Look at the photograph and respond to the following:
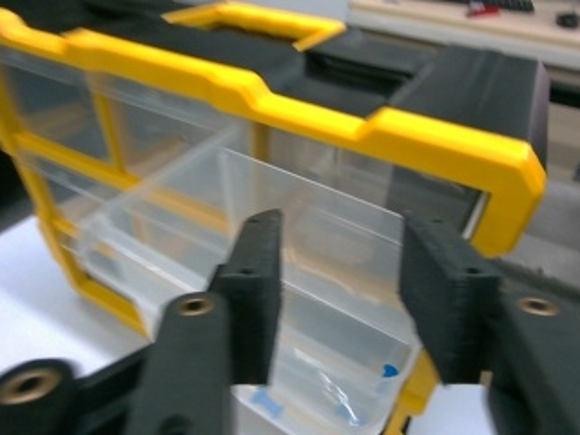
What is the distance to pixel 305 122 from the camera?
0.180m

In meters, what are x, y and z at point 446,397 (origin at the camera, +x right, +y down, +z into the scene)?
(0.159, 0.182, 0.389)

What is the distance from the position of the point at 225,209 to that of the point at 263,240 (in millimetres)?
122

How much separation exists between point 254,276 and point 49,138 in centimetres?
32.7

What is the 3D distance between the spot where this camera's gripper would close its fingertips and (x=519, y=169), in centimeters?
8.1

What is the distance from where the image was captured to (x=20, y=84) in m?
0.310

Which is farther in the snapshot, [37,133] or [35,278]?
[35,278]

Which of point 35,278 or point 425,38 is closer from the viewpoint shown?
point 35,278

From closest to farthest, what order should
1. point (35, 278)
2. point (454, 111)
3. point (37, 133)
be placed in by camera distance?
point (454, 111), point (37, 133), point (35, 278)

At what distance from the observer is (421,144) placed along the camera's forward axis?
0.511 feet

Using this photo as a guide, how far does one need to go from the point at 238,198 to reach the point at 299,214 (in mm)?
37

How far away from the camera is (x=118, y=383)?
0.065 m

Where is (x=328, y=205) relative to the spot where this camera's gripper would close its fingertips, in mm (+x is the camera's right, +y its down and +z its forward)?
(3, -12, 58)

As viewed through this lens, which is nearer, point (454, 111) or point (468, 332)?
point (468, 332)

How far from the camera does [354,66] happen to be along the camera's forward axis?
0.719ft

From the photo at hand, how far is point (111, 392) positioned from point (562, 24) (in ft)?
4.736

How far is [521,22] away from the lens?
1.124 m

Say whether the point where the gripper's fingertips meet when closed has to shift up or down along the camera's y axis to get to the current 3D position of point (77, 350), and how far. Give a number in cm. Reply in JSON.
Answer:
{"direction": "down", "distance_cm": 13.4}

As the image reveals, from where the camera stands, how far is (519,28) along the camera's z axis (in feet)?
3.531

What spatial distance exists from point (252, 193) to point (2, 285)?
0.455 metres

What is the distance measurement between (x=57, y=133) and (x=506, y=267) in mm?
1440

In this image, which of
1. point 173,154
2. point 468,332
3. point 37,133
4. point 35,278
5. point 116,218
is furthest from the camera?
point 35,278

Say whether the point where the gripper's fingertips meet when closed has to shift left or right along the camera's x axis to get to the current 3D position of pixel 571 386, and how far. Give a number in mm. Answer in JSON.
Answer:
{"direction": "right", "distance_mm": 21}

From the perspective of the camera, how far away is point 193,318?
0.218ft

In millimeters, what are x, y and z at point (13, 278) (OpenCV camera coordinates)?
(-340, 75, 500)

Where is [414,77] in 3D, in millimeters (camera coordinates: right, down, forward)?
(67, -75, 207)

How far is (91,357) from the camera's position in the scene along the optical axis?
41.9 centimetres
